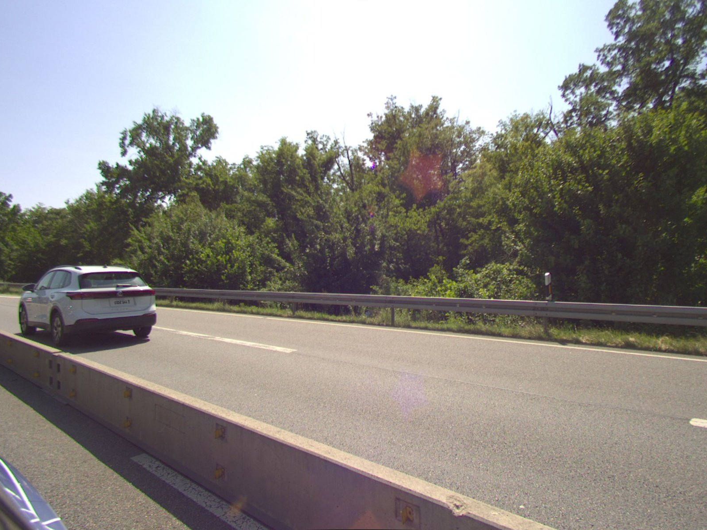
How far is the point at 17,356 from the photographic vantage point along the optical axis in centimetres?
646

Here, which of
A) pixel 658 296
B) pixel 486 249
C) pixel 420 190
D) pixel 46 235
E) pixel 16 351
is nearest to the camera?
pixel 16 351

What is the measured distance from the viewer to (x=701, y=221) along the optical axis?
10.5 m

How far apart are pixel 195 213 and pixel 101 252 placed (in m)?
30.4

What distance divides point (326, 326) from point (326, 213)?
27.7ft

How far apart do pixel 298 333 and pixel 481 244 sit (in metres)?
14.4

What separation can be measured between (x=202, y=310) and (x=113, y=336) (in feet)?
5.46

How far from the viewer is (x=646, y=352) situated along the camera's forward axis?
742 centimetres

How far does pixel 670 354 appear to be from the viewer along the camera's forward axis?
23.6 ft

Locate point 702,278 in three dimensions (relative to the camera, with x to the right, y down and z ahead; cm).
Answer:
(1004, 39, 1243)

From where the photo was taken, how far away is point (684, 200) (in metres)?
10.2

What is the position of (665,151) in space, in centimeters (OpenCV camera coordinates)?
(825, -292, 1145)

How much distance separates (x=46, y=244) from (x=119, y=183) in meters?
24.9

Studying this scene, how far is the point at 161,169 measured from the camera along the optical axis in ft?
153

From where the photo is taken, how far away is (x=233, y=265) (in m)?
22.6

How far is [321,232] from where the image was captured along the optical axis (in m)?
17.6

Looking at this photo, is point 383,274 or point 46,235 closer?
point 383,274

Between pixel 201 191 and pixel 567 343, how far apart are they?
3048 centimetres

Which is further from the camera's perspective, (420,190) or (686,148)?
(420,190)

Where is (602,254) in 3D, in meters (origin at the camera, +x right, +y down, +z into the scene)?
(6.57, -0.28, 11.46)

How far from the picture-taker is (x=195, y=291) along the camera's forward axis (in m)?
8.36

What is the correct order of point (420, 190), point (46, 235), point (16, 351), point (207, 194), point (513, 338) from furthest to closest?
1. point (46, 235)
2. point (207, 194)
3. point (420, 190)
4. point (513, 338)
5. point (16, 351)

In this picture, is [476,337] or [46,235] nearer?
[476,337]
